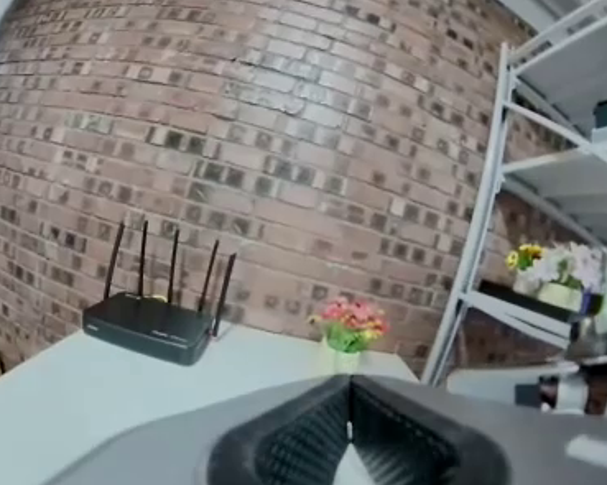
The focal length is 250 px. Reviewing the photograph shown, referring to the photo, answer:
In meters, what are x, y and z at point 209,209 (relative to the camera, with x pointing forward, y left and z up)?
(0.641, 0.248, 0.087)

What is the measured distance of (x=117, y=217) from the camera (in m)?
0.62

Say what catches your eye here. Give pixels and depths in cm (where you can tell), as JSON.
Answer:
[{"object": "red-brown brick wall", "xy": [260, 130], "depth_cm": 63.6}, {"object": "bench", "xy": [50, 405]}]

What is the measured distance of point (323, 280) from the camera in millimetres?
667

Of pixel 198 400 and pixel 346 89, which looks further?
pixel 346 89

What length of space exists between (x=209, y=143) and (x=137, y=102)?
27.3 centimetres

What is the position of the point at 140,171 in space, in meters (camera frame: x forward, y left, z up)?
(0.623, 0.452, 0.196)

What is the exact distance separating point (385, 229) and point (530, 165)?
1.505 feet

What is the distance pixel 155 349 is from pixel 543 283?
2.908ft

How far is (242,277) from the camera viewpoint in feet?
2.15

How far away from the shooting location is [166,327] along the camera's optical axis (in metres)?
0.45

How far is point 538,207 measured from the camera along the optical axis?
675 millimetres

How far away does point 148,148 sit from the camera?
2.037ft

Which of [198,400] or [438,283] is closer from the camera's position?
[198,400]

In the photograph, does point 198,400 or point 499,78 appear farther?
point 499,78

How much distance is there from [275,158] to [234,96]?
0.707 ft

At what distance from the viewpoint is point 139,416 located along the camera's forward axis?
0.27 m

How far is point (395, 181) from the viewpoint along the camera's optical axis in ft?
2.17
